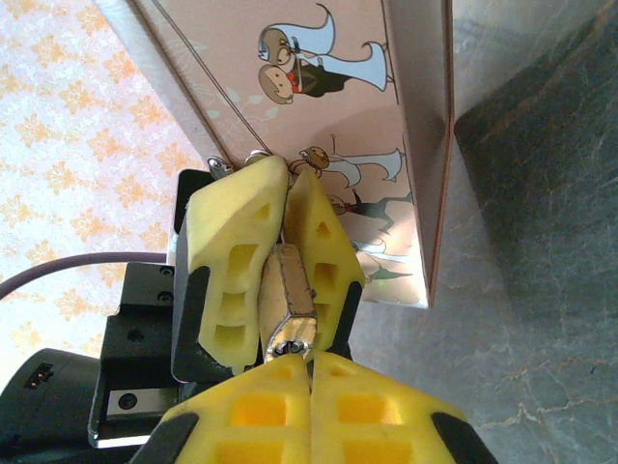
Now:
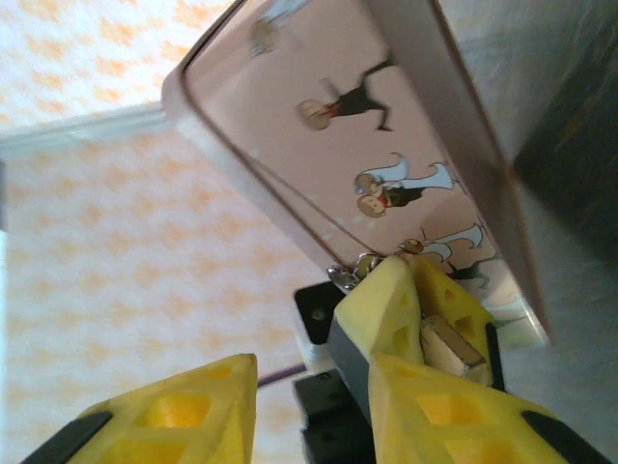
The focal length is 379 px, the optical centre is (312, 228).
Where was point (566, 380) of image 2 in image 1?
[408, 349]
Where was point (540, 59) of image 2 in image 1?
[503, 48]
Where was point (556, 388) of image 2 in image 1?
[398, 354]
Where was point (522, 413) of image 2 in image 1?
on the gripper
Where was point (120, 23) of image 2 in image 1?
out of view
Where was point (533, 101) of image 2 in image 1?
[481, 90]
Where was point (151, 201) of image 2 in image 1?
[61, 49]
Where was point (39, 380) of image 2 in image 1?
out of view
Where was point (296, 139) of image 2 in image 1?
out of view
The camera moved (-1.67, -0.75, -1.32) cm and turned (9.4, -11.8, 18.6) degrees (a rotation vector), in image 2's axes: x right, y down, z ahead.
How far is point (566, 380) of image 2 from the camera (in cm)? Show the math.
Same point in image 1: (408, 349)
Lens distortion: small
Corrected for the turn = (408, 349) rotated by (-9.4, 11.8, -18.6) degrees = (557, 378)
Parallax in x = 557 - 566 = -9 px, too small to triangulate
Depth by eye ≈ 28.3 cm
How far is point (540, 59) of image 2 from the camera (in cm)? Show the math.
Same point in image 1: (503, 48)
Lens distortion: small
Corrected for the turn = (503, 48) rotated by (-9.4, 11.8, -18.6) degrees = (528, 38)
Parallax in y = 38 - 59 = -21 px
Pixels from centre = 38 - 228 = -190 px
Depth = (focal length * move down - pixels from centre * move ahead) / parallax = (379 * (-0.75) - (-190) * (-1.32)) / (-21) = (-284.25 - 250.8) / (-21) = -535.05 / (-21) = 25.5 cm
